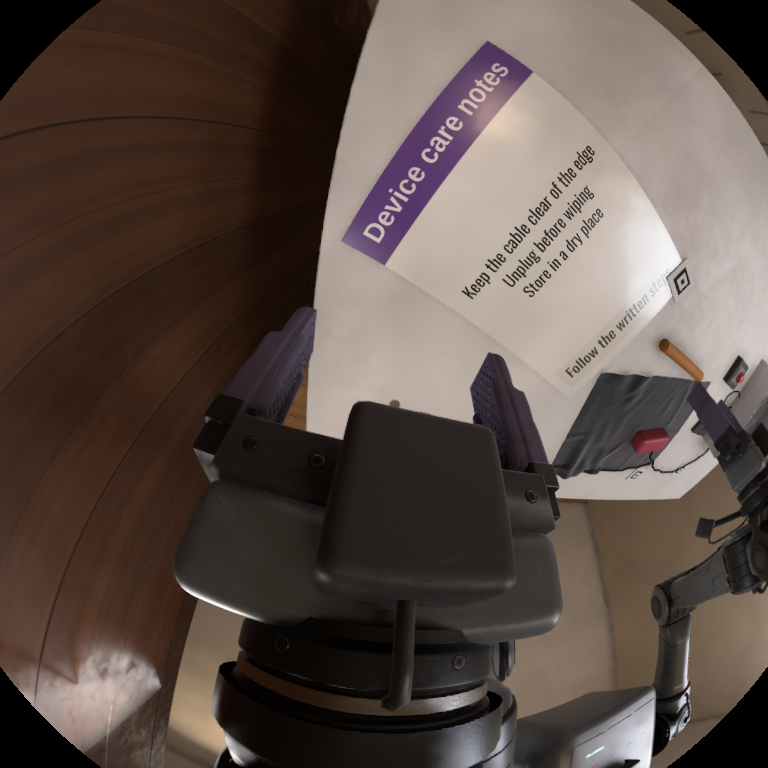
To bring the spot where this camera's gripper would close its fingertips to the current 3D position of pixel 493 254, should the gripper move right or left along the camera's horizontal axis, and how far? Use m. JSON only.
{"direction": "right", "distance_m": 0.141}

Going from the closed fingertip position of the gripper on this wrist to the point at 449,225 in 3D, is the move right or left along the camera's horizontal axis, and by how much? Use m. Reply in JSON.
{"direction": "right", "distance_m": 0.077}

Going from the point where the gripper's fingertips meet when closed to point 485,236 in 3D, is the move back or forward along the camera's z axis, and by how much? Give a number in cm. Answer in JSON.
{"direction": "forward", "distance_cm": 17.5}

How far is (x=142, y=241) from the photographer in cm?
23.0

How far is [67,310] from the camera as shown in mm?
150

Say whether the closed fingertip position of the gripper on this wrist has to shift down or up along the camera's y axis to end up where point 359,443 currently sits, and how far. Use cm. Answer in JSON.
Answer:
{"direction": "down", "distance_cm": 2.9}

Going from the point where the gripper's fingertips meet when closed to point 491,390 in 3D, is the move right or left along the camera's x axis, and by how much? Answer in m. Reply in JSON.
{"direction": "right", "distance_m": 0.043}

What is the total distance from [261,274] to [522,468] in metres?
0.696

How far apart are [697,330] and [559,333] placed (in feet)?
1.266

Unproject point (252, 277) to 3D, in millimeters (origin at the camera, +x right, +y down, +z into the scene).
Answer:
(-299, -243, 577)

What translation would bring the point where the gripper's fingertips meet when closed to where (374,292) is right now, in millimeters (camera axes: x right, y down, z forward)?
(-22, -116, 251)

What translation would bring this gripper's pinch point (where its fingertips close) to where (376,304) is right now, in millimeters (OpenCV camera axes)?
(-20, -101, 263)

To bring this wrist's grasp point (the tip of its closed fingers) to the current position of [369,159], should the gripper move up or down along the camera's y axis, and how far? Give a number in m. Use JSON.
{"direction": "up", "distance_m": 0.264}

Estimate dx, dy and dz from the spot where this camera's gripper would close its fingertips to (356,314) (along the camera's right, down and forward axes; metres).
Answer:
(-0.051, -0.089, 0.277)

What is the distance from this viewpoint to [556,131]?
0.710 ft

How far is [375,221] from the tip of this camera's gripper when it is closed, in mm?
265

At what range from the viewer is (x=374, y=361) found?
488 mm

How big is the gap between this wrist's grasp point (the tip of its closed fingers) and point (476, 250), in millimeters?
275

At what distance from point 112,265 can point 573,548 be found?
9.873 ft

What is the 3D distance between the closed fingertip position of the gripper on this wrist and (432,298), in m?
0.277
